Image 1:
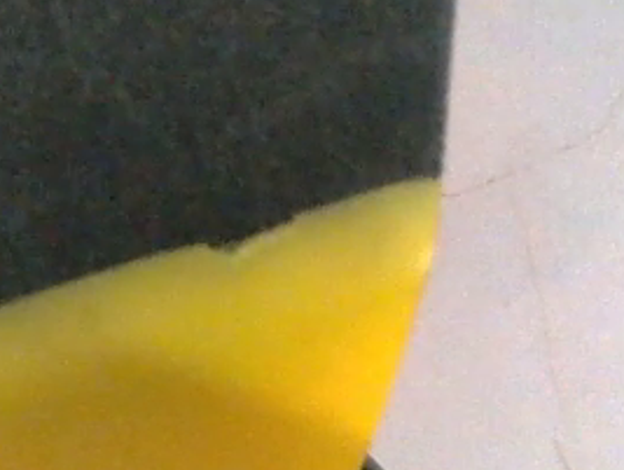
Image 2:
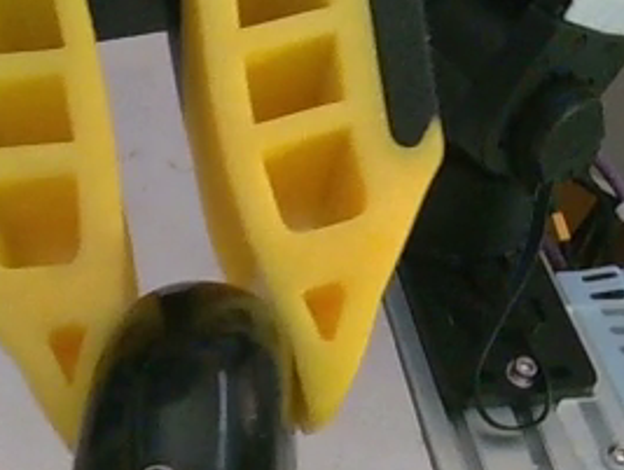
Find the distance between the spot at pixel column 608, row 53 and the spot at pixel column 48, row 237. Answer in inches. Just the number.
12.0

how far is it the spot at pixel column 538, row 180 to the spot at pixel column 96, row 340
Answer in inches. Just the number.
12.0

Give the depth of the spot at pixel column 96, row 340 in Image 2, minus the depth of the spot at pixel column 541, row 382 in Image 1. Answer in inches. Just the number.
-6.4

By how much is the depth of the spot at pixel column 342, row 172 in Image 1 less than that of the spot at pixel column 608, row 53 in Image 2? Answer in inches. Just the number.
12.7

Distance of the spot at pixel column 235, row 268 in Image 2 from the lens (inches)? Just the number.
4.7

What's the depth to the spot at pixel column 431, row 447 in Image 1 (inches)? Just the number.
10.1

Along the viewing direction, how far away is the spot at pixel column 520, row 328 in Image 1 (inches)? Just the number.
10.6

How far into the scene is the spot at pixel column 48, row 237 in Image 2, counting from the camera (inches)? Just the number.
4.3

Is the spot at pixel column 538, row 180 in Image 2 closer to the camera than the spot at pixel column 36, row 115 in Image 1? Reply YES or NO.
NO

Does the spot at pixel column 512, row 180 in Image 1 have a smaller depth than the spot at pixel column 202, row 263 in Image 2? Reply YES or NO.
YES

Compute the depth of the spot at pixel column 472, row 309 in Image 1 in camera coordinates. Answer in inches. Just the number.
10.7

